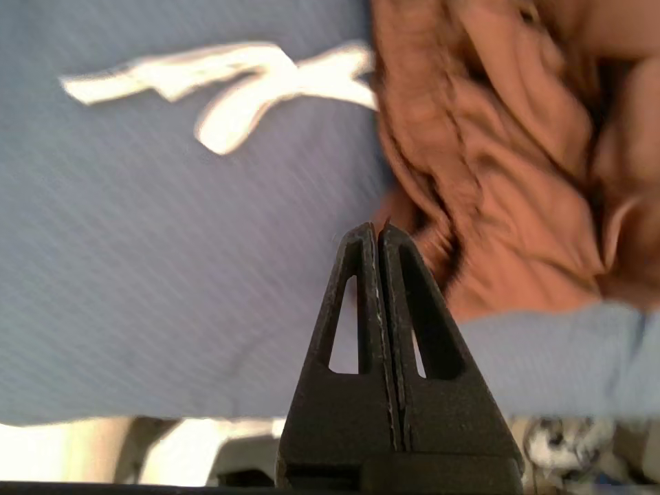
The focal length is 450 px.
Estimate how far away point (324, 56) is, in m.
0.257
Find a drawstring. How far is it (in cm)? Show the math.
Pixel: (234, 115)
Edge pixels: (212, 46), (230, 151)
Span in the image = sqrt((230 - 212)^2 + (151 - 46)^2) = 107 px
True span: about 5.5 cm
Distance from the camera = focal length * true span / span in the image = 450 * 5.5 / 107 = 23.1 cm
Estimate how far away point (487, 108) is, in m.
0.254
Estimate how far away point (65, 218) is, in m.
0.233
